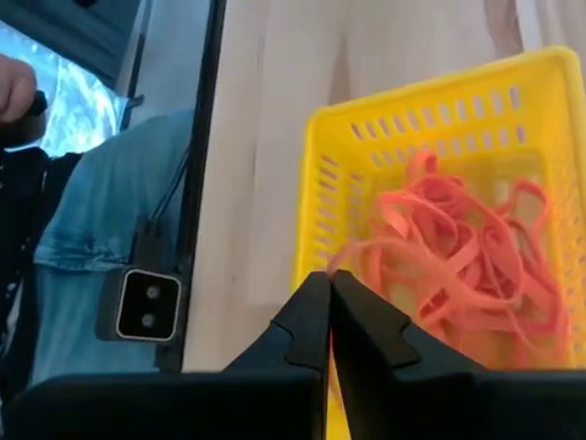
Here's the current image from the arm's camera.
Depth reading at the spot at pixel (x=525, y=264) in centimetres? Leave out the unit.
16.1
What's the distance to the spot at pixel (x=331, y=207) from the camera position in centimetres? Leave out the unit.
20.2
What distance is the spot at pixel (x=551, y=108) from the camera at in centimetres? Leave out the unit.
15.5
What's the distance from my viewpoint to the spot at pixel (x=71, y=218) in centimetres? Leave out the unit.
50.7
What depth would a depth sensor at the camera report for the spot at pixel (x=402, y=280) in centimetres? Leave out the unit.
19.7
